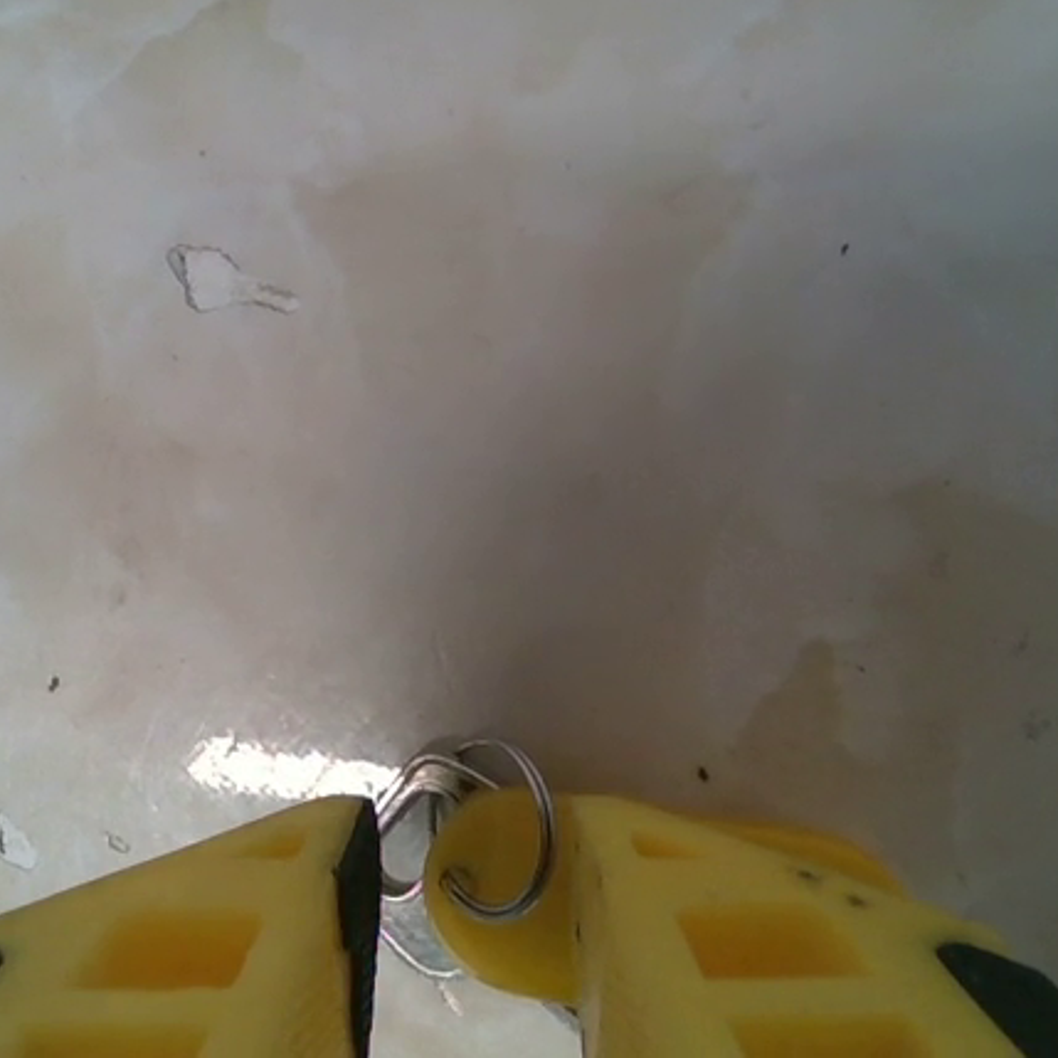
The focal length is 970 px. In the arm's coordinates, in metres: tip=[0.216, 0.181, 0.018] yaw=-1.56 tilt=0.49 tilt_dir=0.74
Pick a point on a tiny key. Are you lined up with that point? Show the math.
Tiny key: at (501, 923)
Going straight down, the gripper lands at: (495, 809)
Offset right in the picture ≈ 0.001 m
Offset up in the picture ≈ -0.011 m
Picture right, in the arm's axes = (cos(yaw), sin(yaw)) = (cos(-1.56), sin(-1.56)) = (0.011, -1.000)
Picture up, in the arm's axes = (-sin(yaw), cos(yaw)) = (1.000, 0.011)
Move = offset right * picture right + offset up * picture up = 0.001 * (0.011, -1.000) + (-0.011) * (1.000, 0.011) = (-0.011, -0.001) m
New position = tip + move = (0.216, 0.181) + (-0.011, -0.001) = (0.205, 0.180) m
Length of the move = sqrt((-0.011)^2 + (-0.001)^2) = 0.011 m
Lined up (within 0.02 m)? 0.011 < 0.02, so yes
